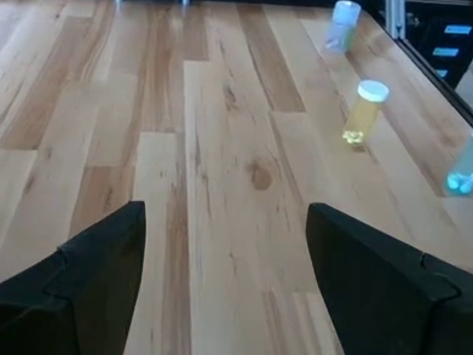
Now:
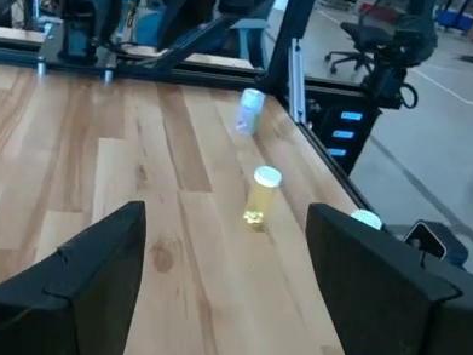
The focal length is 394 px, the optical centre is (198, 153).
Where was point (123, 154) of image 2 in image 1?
[210, 76]
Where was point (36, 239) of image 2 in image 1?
[134, 158]
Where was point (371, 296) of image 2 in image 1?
on the gripper
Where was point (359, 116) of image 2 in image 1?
[468, 30]
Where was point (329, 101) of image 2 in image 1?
[432, 13]
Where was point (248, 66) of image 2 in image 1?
out of view
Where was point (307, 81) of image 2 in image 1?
out of view
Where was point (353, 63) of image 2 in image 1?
out of view
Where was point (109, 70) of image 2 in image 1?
out of view
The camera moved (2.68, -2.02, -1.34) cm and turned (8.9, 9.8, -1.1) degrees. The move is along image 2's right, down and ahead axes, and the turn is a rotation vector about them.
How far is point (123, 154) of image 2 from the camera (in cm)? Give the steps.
In image 1: (210, 76)
Lens distortion: small
Corrected for the turn = (210, 76) rotated by (-8.9, -9.8, 1.1) degrees = (143, 137)
Shift in x = 143 − 123 = 20 px
Pixels from centre = 143 − 198 = -55 px
Depth = (focal length × move right − pixels from centre × move ahead) / shift = (394 × 2.68 − (-55) × (-1.34)) / 20 = (1055.92 − 73.7) / 20 = 982.22 / 20 = 49.1 cm
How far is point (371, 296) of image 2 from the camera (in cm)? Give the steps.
In image 1: it moves with the camera, so can't triangulate
Depth by eye ≈ 7.6 cm
